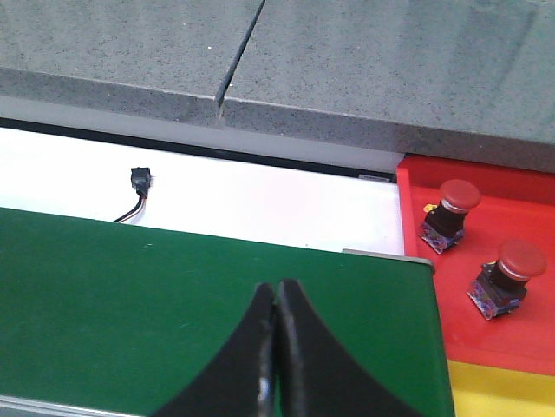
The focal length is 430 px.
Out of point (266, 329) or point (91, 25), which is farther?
point (91, 25)

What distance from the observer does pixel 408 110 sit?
18.72 inches

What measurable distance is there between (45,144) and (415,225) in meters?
0.46

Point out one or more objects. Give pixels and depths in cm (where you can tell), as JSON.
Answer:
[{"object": "green belt", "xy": [130, 294], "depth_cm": 32.2}, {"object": "small black cable plug", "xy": [140, 180]}, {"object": "red tray", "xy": [512, 339], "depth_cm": 38.9}, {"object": "yellow tray", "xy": [503, 390], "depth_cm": 35.0}]

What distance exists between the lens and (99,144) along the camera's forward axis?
54.8 cm

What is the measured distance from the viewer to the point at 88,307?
0.31 m

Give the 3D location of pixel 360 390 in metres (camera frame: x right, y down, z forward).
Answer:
(0.013, 0.030, 0.066)

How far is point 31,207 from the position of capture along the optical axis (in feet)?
1.54

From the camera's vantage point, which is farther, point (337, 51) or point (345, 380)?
point (337, 51)

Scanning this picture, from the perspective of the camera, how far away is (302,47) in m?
0.56

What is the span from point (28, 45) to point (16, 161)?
14.1 cm

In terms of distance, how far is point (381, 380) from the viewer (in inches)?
11.42

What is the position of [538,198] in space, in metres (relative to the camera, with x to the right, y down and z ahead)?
(0.312, 0.000, 0.510)

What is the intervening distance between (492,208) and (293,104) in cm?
26.5

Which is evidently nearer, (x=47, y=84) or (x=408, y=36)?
(x=47, y=84)

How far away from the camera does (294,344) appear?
0.08 m

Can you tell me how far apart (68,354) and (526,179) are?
1.601 ft

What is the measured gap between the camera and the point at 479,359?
344 mm
